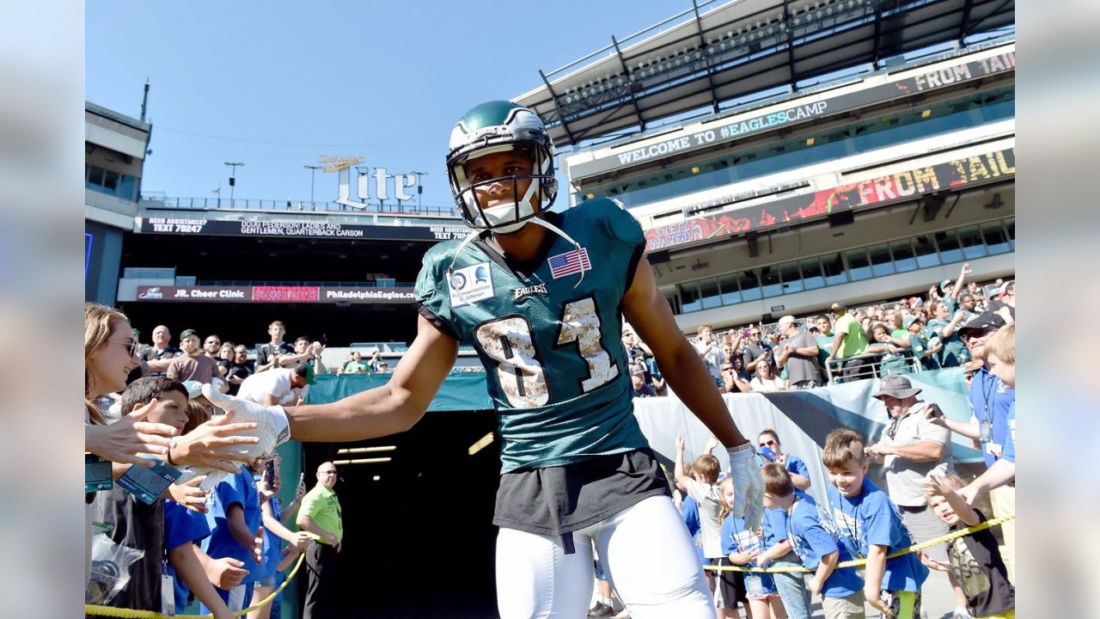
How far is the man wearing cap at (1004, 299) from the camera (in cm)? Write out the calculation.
Edge pixels: (1006, 281), (1006, 324)
True size ≈ 37.2 cm
Size in pixels = 324 - 281 = 43 px
Focal length ≈ 660 px
Distance = focal length · true size / size in pixels = 660 · 37.2 / 43 = 571.0 cm
